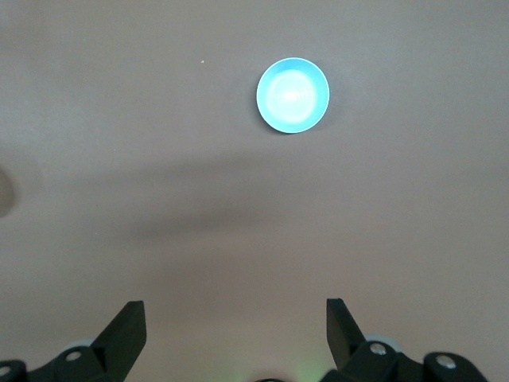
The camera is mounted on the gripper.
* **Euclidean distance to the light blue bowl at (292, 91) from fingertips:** 44.5 cm
